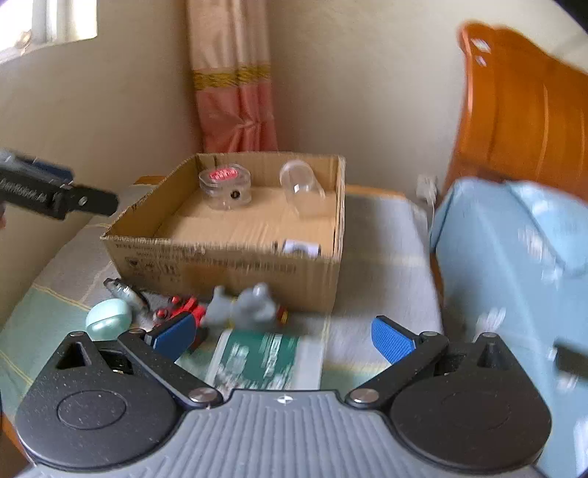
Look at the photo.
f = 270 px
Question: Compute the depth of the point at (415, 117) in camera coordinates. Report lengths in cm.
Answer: It's 86.8 centimeters away.

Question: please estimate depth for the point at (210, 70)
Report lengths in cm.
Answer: Maybe 62.1 centimeters.

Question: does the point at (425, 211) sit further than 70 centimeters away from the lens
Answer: yes

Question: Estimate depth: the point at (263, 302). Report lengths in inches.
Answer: It's about 8.5 inches away.

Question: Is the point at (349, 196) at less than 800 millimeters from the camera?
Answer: yes

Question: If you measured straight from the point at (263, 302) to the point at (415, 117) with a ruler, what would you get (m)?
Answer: About 0.998 meters, straight-line.

